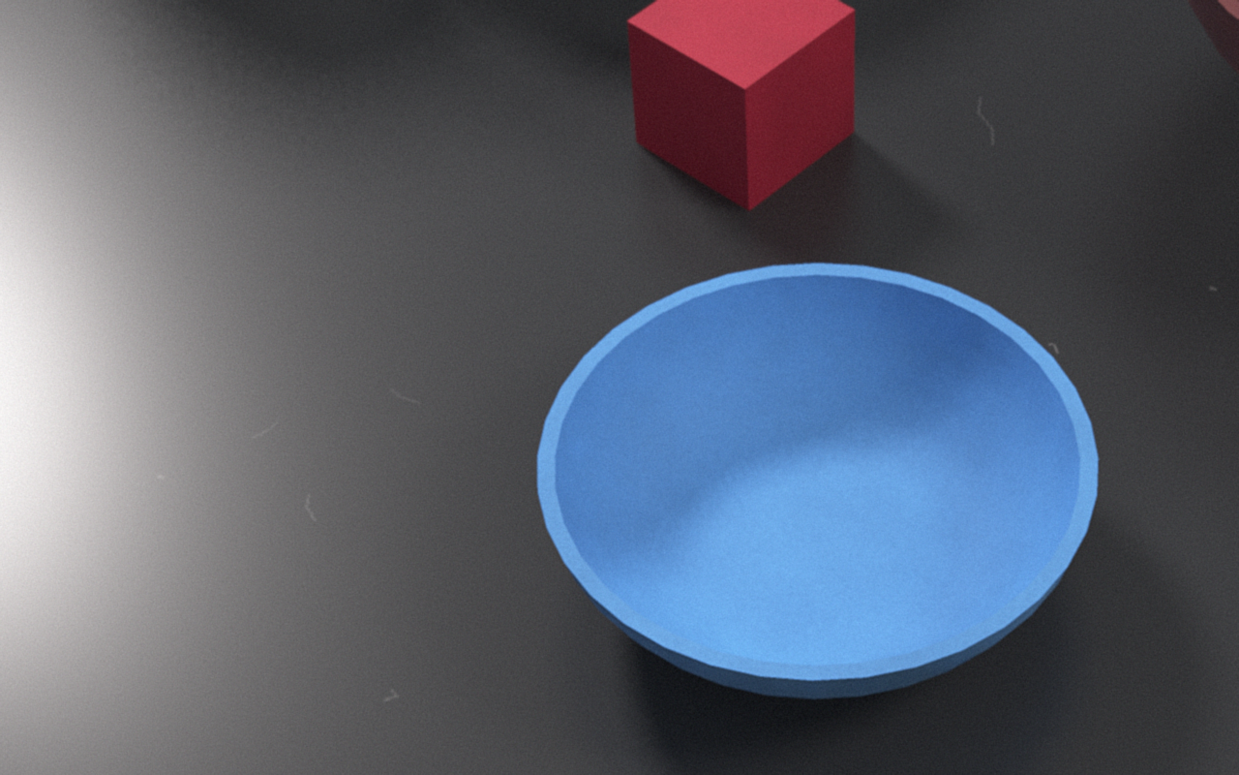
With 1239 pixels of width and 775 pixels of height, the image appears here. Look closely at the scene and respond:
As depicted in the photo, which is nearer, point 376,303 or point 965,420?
point 965,420

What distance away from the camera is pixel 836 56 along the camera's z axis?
21.49 inches

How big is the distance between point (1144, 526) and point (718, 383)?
0.081m

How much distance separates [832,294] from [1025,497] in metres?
0.053

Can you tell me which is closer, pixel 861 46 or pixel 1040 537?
pixel 1040 537

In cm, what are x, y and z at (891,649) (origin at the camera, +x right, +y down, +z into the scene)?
(4.6, 4.5, 46.5)

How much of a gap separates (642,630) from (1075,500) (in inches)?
3.05

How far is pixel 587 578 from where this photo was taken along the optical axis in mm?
453

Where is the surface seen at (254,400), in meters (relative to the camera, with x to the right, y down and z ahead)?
(-0.070, 0.002, 0.522)

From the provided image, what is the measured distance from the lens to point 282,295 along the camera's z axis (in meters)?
0.541

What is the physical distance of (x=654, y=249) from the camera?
54.4cm

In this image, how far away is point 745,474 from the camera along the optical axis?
0.496m

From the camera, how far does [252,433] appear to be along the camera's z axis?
516 millimetres

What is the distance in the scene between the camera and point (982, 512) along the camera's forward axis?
1.588 ft

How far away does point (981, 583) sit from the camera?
1.550ft

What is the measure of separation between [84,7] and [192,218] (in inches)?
3.08

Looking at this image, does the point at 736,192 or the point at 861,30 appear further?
the point at 861,30

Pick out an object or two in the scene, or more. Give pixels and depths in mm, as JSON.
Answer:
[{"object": "bowl", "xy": [817, 479], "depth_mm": 494}]
